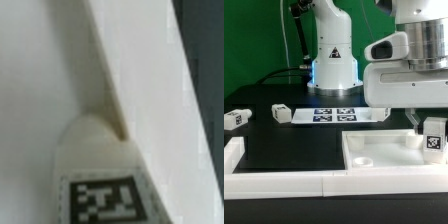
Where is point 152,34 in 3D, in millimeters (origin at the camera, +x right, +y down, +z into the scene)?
(15, -16, 120)

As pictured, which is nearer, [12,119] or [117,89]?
[117,89]

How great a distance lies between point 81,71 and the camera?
0.474 feet

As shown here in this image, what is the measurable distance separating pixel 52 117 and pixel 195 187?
0.217 ft

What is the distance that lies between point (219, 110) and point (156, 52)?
0.055 m

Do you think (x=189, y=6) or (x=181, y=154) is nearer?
(x=181, y=154)

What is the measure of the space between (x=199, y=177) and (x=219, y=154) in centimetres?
3.8

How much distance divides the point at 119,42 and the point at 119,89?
0.033 feet

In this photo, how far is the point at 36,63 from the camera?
0.141 metres

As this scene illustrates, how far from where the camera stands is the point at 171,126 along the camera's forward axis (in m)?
0.126

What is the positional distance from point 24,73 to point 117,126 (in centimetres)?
4.5

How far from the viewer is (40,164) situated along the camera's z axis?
0.145 metres

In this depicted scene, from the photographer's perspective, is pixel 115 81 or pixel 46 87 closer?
pixel 115 81

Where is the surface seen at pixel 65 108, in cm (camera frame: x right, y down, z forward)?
(-2.2, -0.1, 14.5)

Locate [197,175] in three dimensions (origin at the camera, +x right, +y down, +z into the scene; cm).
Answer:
(3.5, 1.5, 13.0)

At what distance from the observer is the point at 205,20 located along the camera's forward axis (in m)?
0.154

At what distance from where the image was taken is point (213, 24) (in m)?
0.155

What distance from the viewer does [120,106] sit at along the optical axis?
4.80 inches

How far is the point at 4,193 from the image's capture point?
0.144m

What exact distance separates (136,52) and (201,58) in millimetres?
49

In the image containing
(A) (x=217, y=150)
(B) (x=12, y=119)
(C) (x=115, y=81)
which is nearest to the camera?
(C) (x=115, y=81)

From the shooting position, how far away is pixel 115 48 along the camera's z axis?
0.118 m

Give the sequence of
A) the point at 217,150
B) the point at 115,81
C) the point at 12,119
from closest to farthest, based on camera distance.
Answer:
the point at 115,81 → the point at 12,119 → the point at 217,150
